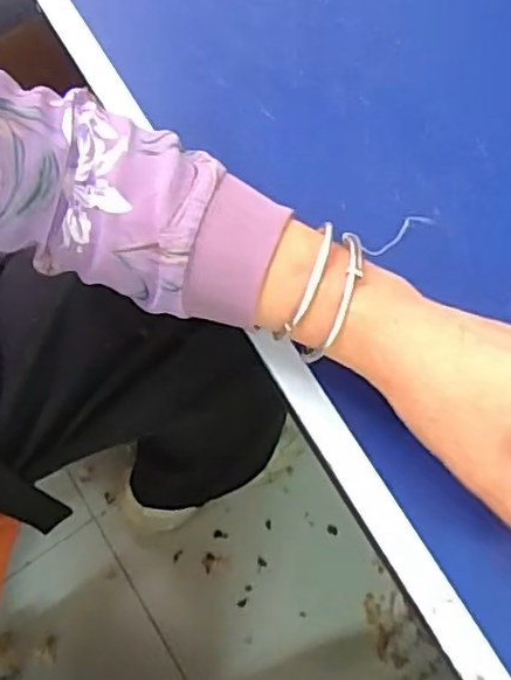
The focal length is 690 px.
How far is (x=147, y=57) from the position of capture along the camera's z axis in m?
0.437

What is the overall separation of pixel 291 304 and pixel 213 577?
2.012 ft

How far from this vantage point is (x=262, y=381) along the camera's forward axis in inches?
21.23

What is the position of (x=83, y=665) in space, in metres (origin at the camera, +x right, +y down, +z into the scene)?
(-0.198, 0.363, 0.843)

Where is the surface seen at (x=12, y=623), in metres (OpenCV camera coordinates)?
(-0.282, 0.321, 0.841)

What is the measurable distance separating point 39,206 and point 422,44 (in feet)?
0.953

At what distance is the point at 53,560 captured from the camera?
0.867 metres

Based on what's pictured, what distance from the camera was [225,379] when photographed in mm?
534

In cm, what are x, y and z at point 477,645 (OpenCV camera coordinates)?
(10.3, 14.0, 35.9)

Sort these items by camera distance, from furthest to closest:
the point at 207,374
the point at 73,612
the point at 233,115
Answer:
the point at 73,612 → the point at 207,374 → the point at 233,115

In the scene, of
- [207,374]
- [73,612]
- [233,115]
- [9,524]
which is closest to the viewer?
[233,115]

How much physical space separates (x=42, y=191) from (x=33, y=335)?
6.40 inches

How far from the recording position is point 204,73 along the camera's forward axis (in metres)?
0.436

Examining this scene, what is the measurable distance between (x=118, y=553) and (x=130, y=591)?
0.045m

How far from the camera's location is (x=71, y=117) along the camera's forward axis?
1.164ft

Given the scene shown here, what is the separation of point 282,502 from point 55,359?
0.480 meters

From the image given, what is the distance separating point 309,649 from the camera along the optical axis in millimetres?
866

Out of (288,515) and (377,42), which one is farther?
(288,515)

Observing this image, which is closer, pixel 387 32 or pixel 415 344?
pixel 415 344

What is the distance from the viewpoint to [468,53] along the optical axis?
464mm

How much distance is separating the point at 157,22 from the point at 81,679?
72.3 cm

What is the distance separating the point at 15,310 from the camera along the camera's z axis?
1.602 ft

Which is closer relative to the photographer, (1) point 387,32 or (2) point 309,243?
(2) point 309,243
